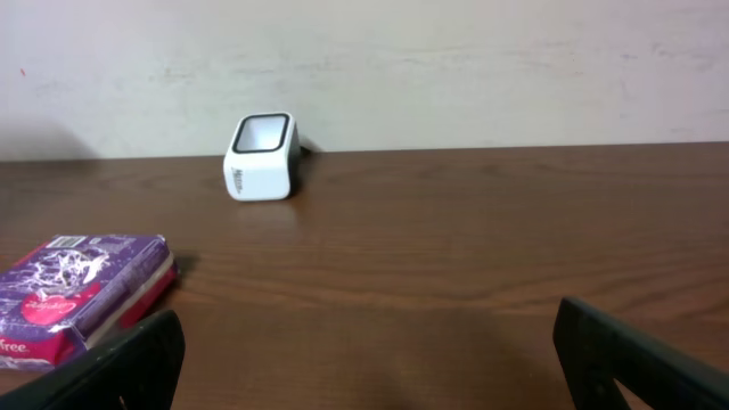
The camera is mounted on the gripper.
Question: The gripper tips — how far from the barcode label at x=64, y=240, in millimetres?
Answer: 383 millimetres.

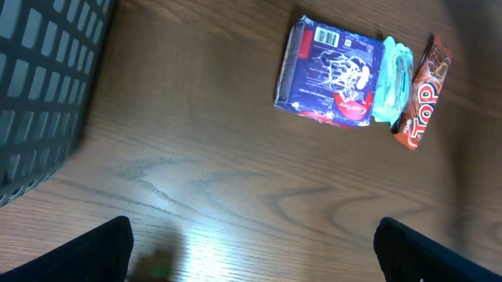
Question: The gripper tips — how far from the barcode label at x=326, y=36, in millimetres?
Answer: 303 millimetres.

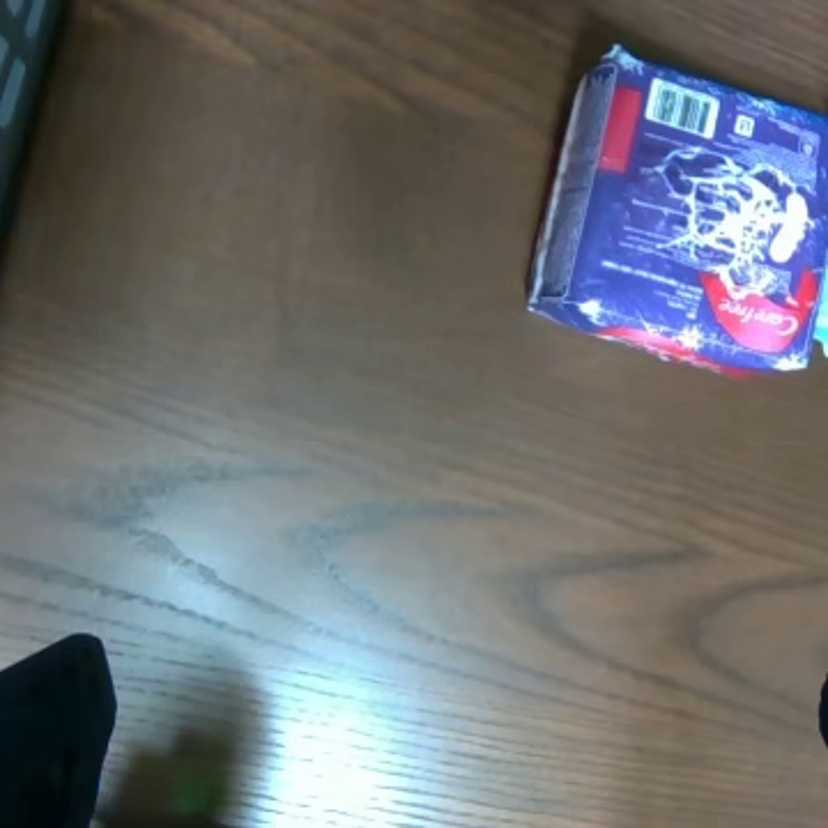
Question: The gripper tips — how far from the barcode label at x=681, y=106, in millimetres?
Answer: 303 millimetres.

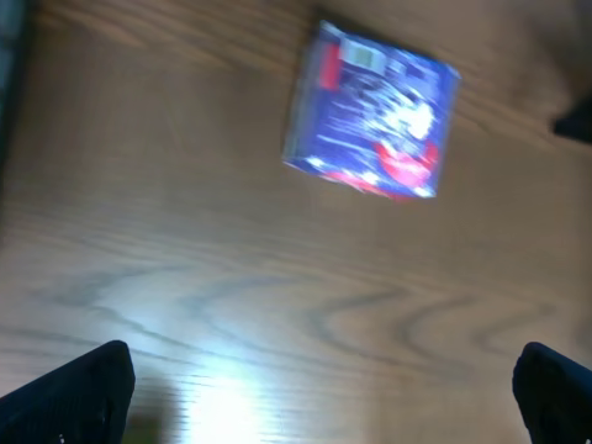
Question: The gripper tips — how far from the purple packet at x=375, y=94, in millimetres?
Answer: 283 millimetres.

